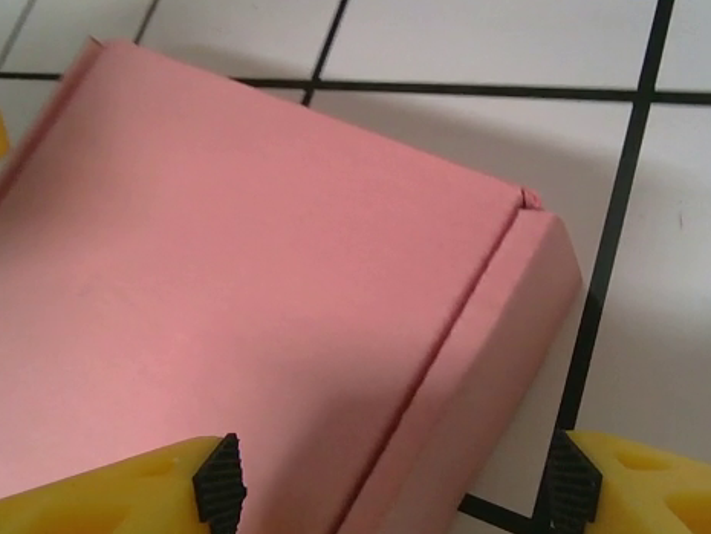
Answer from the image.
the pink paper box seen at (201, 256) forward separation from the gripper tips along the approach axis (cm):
5.1
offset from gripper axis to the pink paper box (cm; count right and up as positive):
[-4.2, 1.0]
